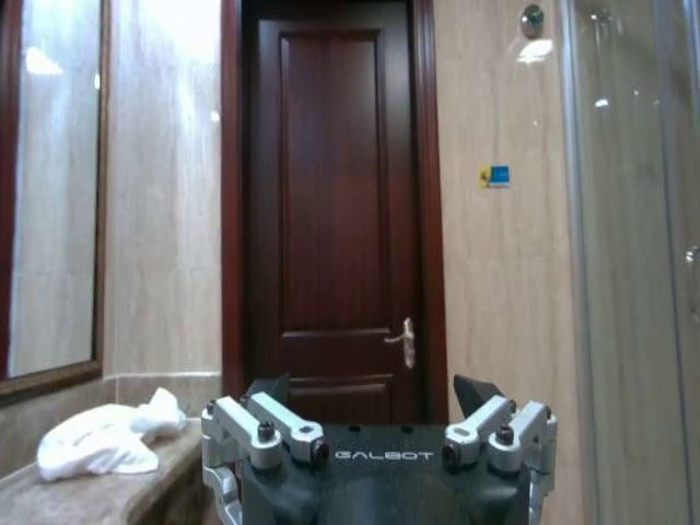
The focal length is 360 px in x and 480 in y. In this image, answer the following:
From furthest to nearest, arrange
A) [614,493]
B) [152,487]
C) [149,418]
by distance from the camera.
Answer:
[614,493] > [149,418] > [152,487]

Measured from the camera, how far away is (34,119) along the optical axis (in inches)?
51.82

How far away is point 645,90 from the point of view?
3.455 feet

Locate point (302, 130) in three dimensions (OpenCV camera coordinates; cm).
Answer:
(-21.2, -42.1, 147.5)

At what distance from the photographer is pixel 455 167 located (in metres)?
1.38

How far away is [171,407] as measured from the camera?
1.11 meters

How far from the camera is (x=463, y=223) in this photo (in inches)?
53.85

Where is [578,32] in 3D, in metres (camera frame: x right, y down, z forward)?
(0.857, -0.671, 1.353)

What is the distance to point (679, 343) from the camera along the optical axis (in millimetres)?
963

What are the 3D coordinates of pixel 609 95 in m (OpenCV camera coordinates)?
(0.870, -0.435, 1.203)

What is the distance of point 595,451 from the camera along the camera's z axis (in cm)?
127.2

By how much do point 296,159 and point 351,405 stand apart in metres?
0.78

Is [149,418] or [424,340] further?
[424,340]

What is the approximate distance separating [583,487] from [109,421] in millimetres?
1562

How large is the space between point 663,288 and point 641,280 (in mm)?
85

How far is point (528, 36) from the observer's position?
1.42m

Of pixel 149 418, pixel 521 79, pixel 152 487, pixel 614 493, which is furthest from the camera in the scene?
pixel 521 79

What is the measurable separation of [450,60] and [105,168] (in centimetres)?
129.0

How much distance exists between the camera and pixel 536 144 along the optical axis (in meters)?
1.40

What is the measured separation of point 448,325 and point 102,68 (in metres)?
1.40

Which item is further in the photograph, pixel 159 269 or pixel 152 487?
pixel 159 269

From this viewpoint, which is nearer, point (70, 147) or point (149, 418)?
point (149, 418)

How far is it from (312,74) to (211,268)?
2.373ft
